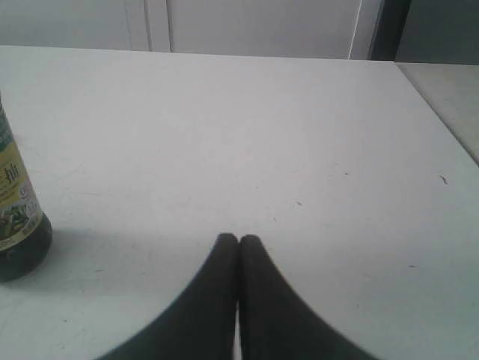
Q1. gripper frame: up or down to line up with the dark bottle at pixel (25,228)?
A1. down

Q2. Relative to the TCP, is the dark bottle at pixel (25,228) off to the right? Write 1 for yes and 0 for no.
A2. 0

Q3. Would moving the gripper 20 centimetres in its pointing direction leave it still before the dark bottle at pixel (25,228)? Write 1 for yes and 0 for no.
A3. 0

